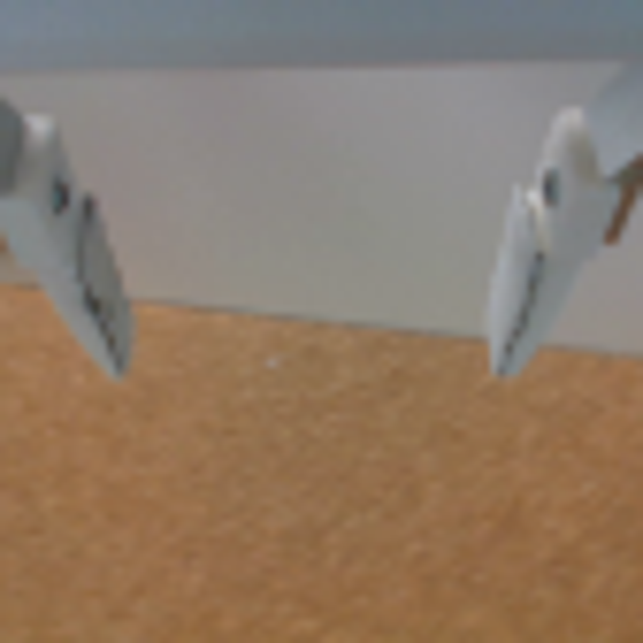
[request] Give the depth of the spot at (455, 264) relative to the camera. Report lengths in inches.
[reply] approximately 19.9 in
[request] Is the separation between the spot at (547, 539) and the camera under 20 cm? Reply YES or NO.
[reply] NO
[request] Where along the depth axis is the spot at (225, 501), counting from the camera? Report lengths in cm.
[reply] approximately 43.6 cm
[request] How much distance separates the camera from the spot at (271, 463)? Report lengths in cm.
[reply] approximately 44.8 cm
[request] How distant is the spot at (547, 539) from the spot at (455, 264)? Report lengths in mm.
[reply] approximately 187 mm
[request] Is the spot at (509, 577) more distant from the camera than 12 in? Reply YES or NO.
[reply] YES
